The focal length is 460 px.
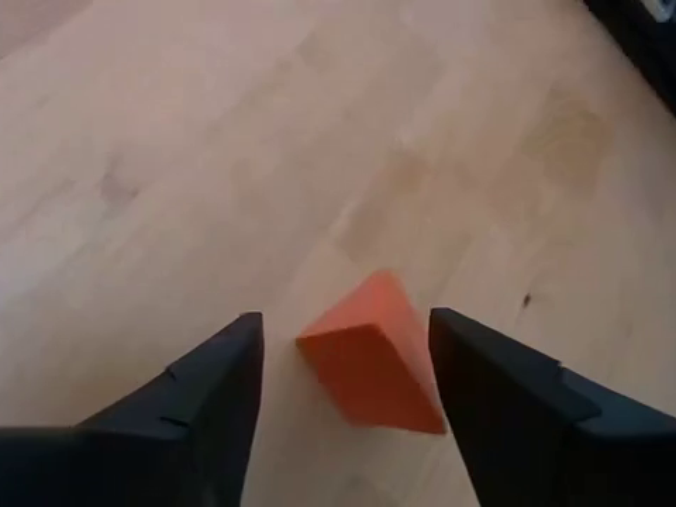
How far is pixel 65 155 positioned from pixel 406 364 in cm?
9.7

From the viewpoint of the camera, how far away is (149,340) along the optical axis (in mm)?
109

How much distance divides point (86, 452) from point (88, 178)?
92 millimetres

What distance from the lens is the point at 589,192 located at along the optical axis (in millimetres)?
224

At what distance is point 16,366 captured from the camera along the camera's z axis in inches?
3.69

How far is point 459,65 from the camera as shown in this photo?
19.8 cm

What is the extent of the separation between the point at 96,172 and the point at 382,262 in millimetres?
89

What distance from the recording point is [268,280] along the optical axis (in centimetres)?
13.0

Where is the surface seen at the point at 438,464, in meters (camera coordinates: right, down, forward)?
(0.031, 0.066, 0.144)

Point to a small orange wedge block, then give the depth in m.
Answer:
[369,369], 0.111 m

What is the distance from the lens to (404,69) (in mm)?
180

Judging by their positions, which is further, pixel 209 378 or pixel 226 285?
pixel 226 285

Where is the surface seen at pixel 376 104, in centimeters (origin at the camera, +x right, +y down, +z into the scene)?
(1.4, -5.4, 16.8)

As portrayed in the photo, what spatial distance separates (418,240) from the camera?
16.3cm

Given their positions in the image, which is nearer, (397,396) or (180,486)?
(180,486)

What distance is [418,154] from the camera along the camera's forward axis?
0.567ft

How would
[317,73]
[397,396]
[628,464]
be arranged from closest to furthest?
[628,464]
[397,396]
[317,73]

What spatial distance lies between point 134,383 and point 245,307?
34 mm
